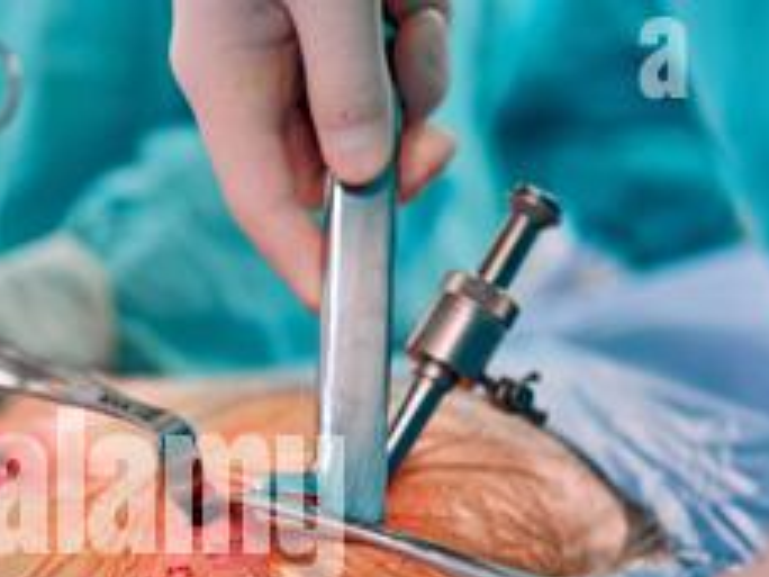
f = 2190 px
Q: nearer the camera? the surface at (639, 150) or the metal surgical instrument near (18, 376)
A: That would be the metal surgical instrument near (18, 376).
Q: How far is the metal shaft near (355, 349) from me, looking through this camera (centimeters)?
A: I'd say 73 centimeters.
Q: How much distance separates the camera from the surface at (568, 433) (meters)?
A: Roughly 0.88 meters.
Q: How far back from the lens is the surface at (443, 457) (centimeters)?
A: I'd say 83 centimeters.
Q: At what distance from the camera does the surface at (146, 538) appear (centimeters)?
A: 77 centimeters, roughly.
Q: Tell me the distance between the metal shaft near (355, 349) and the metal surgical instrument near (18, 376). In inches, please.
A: 6 inches
